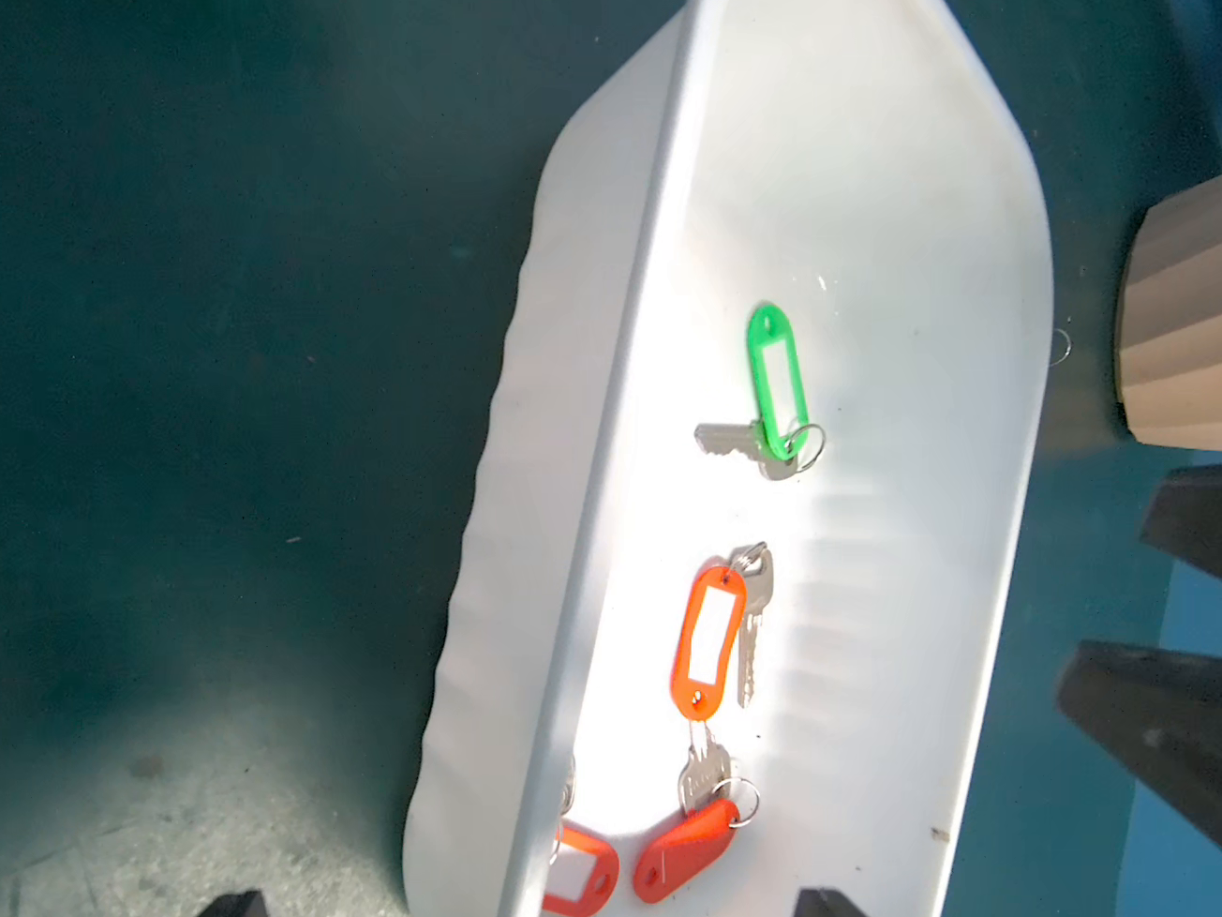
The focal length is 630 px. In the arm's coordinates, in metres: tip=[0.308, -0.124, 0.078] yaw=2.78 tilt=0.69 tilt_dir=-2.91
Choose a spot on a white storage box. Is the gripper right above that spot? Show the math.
White storage box: at (800, 163)
Where the gripper would land: (532, 890)
Offset right in the picture ≈ 0.101 m
Offset up in the picture ≈ 0.130 m
Picture right, in the arm's axes = (cos(yaw), sin(yaw)) = (cos(2.78), sin(2.78)) = (-0.935, 0.354)
Picture up, in the arm's axes = (-sin(yaw), cos(yaw)) = (-0.354, -0.935)
Move = offset right × picture right + offset up × picture up = 0.101 × (-0.935, 0.354) + 0.130 × (-0.354, -0.935) = (-0.140, -0.086) m
Goal = tip + move = (0.308, -0.124) + (-0.140, -0.086) = (0.168, -0.210) m
Length of the move = √((-0.140)² + (-0.086)²) = 0.164 m
Lined up (within 0.02 m)? 0.164 ≥ 0.02, so no
